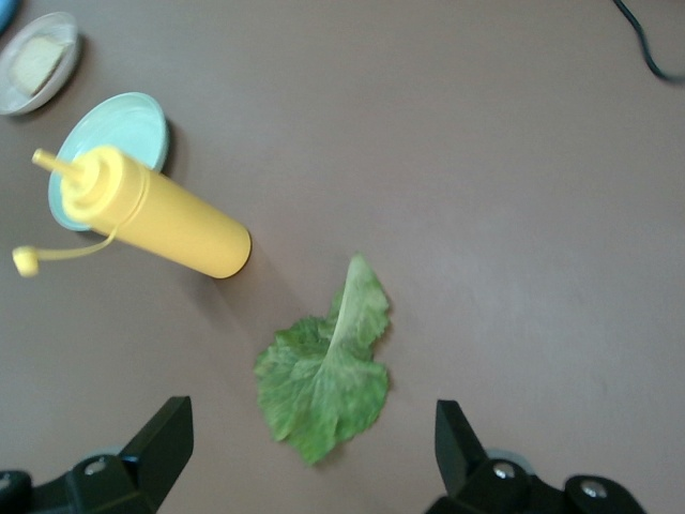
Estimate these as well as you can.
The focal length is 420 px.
From the camera's view, can you rule out the lettuce being to the left of the bottle at pixel (161, 214)?
Yes
Seen from the camera, does reaching the lettuce from its left put the hand between the bottle at pixel (161, 214) and the lettuce?
Yes
Reading the image from its top edge downward, does the lettuce come before the bottle at pixel (161, 214)?
No
